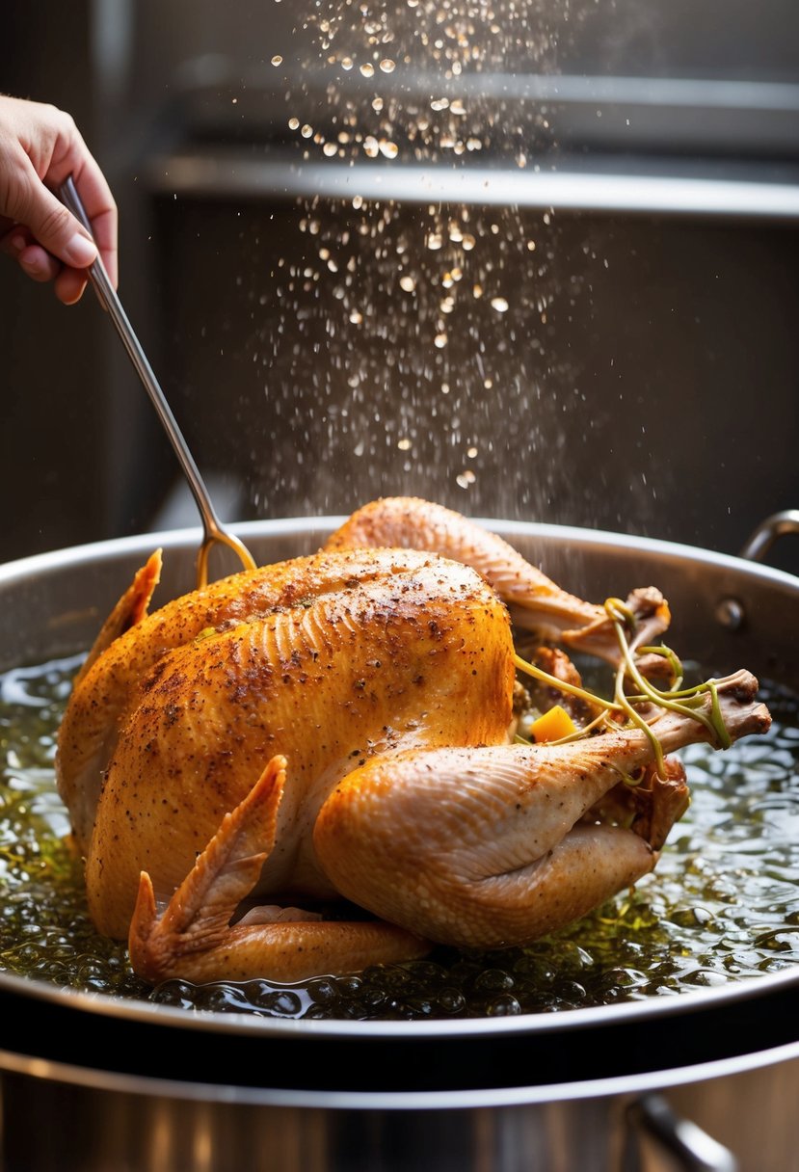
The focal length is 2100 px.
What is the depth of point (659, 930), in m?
1.299
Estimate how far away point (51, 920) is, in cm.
129.1
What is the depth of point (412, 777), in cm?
117.1
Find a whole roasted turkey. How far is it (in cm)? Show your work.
Pixel: (360, 756)
Opposite edges: (63, 797), (765, 709)
Apparent size = √((765 − 63)² + (797 − 709)²) = 707 px
True size ≈ 41.0 cm
Distance from the camera = focal length × true size ÷ apparent size = 2100 × 41.0 ÷ 707 = 121.8 cm
